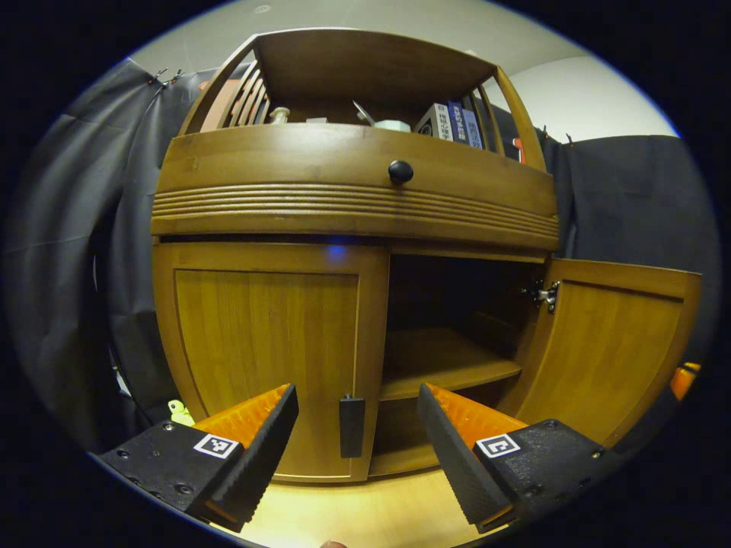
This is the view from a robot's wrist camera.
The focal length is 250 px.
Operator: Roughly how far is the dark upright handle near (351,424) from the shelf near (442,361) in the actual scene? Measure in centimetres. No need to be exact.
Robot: about 19 cm
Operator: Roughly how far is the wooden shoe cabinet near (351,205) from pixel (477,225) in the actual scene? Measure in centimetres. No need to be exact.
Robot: about 14 cm
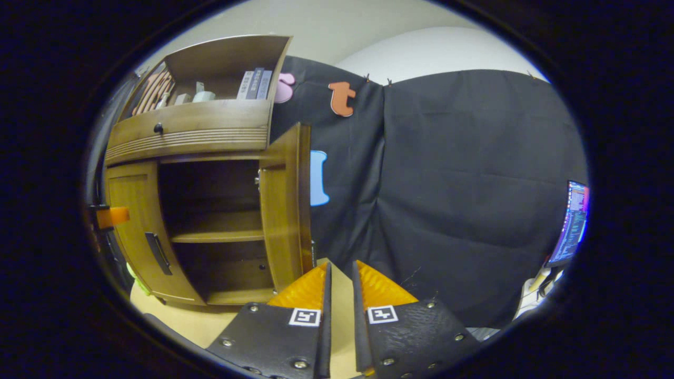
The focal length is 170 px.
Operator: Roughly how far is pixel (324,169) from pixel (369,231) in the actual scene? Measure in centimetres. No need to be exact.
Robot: about 52 cm
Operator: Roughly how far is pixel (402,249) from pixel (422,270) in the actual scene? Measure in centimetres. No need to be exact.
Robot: about 18 cm
